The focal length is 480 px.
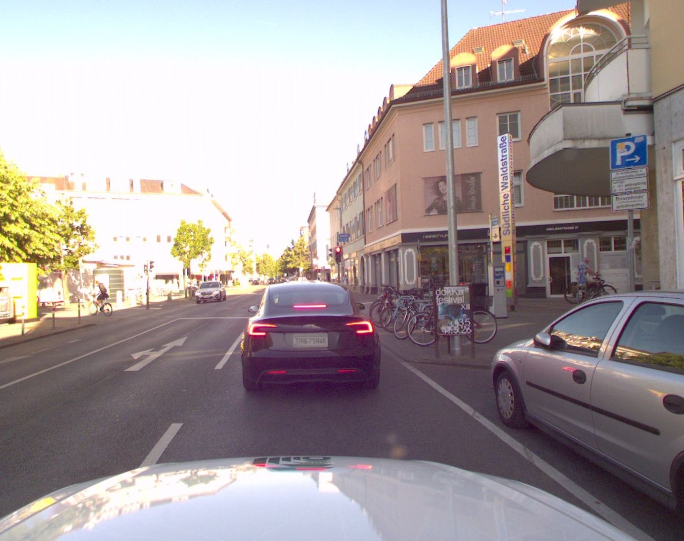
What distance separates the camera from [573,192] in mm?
15038

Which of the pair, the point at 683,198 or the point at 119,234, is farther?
the point at 119,234

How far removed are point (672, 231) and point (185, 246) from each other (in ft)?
129

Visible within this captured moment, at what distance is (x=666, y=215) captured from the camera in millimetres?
9133

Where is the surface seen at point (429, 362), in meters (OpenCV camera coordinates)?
(1.43, 1.57, 8.52)

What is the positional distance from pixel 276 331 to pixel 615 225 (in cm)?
2427

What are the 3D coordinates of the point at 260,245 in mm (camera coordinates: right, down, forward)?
(-11367, -3357, 63842)

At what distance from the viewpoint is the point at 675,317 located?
3135 mm

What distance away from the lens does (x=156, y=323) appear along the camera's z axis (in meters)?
17.2

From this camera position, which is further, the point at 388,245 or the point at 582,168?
the point at 388,245

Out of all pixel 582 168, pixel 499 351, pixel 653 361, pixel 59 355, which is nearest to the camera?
pixel 653 361

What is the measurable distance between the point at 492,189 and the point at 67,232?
2693 cm

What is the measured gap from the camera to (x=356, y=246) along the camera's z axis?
150 feet

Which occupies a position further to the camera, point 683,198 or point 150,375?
point 683,198

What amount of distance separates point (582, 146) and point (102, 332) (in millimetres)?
14028

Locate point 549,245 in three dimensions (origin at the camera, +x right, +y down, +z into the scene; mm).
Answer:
(10646, -1301, 26794)

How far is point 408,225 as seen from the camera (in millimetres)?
27901

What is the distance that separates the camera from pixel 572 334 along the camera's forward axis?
13.5 feet

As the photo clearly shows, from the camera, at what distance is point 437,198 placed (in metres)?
27.5

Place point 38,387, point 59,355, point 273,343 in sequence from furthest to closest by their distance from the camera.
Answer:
1. point 59,355
2. point 38,387
3. point 273,343

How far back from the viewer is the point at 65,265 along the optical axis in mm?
31926

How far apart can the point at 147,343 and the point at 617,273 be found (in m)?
23.2

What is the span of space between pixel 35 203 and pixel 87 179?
62941mm
